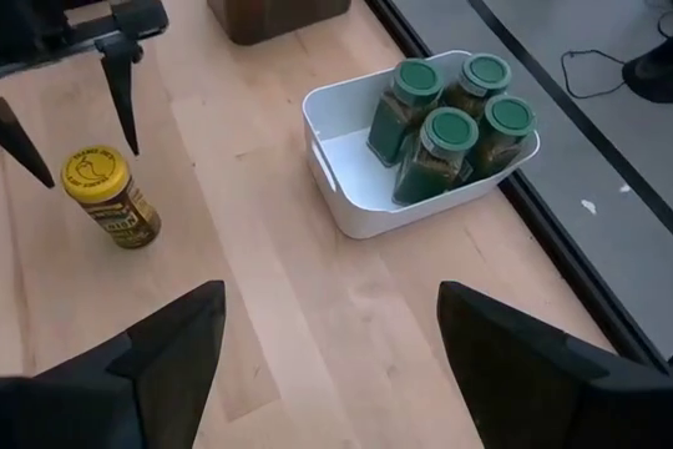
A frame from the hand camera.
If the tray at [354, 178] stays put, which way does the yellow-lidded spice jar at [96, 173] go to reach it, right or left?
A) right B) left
A)
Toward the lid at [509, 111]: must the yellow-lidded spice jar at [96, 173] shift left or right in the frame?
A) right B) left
A)
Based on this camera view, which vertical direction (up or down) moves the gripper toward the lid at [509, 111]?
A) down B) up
B)
